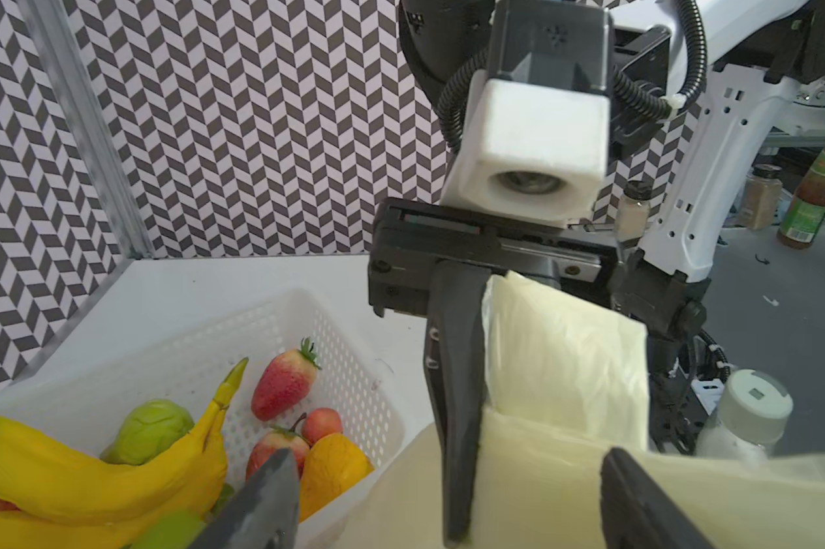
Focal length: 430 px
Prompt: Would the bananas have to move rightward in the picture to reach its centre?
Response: Yes.

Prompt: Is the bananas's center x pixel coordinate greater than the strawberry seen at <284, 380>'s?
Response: No.

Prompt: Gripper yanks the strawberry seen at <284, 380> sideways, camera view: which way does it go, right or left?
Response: Right.

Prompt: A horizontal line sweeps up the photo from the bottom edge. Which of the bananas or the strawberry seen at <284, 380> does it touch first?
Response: The bananas.

